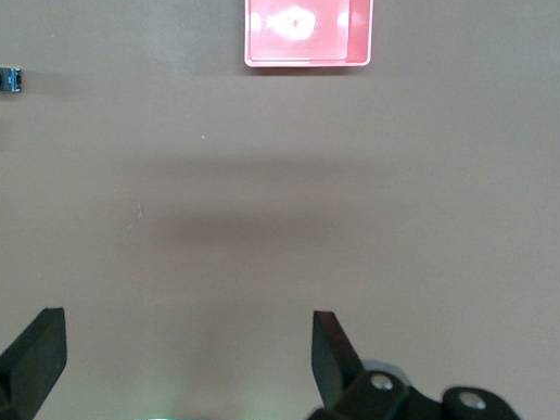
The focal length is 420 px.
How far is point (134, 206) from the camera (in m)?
0.591
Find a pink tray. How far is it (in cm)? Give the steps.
Pixel: (308, 12)
Edges: (245, 15), (371, 15)
Size in the image = 371 − 245 = 126 px
Physical size ≈ 15.0 cm
Depth = focal length × physical size / size in the image = 420 × 15.0 / 126 = 50.0 cm
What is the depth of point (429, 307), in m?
0.612
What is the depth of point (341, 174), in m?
0.575
